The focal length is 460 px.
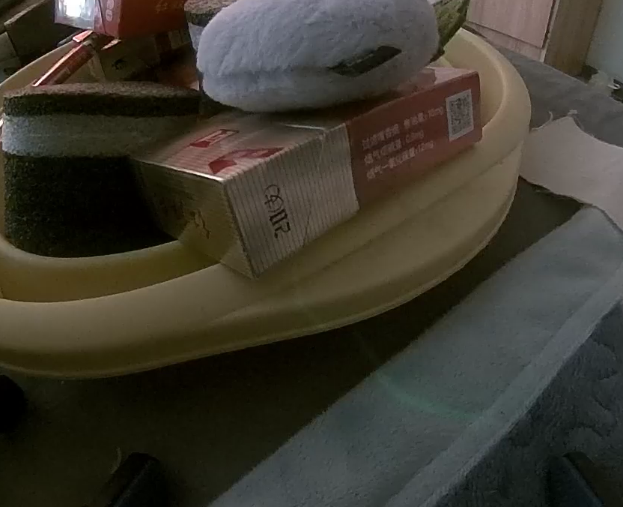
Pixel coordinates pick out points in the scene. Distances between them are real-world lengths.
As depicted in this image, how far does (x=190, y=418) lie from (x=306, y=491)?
50 mm

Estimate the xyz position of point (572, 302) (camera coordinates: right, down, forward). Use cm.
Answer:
(7.4, 1.2, 11.7)

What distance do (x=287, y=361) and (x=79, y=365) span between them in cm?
6.1

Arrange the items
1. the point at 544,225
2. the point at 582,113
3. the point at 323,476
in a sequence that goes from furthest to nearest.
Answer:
the point at 582,113 > the point at 544,225 > the point at 323,476

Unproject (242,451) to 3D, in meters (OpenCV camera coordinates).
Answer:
(-0.019, 0.051, 0.112)

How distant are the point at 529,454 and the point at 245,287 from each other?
0.076m

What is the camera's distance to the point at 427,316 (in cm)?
14.2

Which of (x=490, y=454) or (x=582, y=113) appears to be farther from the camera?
(x=582, y=113)

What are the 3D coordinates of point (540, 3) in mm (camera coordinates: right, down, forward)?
(769, -931, 1341)

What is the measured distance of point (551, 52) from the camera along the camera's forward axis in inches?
57.24

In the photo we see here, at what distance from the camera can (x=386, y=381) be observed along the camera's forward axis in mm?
100

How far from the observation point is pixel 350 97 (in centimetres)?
10.6

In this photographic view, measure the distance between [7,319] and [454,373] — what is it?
107 mm

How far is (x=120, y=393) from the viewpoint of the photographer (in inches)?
4.98

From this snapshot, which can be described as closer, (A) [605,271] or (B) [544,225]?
(A) [605,271]

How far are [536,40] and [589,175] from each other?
161.8 centimetres

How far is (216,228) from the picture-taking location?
0.318 ft

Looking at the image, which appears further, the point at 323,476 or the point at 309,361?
the point at 309,361

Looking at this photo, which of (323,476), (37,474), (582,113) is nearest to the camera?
(323,476)

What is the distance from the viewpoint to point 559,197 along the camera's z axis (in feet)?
0.600

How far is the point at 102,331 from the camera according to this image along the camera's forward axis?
3.66 inches

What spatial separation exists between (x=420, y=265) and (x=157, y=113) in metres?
0.082

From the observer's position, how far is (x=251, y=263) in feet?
0.312
